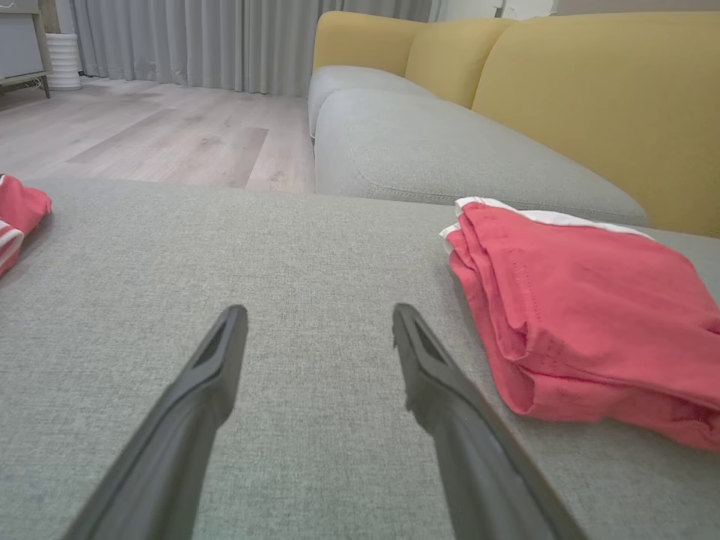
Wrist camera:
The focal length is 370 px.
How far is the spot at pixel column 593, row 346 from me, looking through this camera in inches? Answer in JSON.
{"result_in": 6.9}
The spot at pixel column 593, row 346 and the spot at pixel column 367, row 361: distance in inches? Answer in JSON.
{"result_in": 4.1}
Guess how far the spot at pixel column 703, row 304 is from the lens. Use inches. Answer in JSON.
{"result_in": 8.5}
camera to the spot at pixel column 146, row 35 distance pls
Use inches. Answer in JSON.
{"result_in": 118.2}
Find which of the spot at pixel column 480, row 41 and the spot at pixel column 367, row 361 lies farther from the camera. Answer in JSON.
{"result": "spot at pixel column 480, row 41"}
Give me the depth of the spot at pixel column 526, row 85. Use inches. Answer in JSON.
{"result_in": 47.4}
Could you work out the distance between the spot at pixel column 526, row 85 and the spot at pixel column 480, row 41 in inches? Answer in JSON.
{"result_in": 19.3}
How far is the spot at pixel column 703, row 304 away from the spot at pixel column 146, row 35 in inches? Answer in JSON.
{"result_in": 157.9}
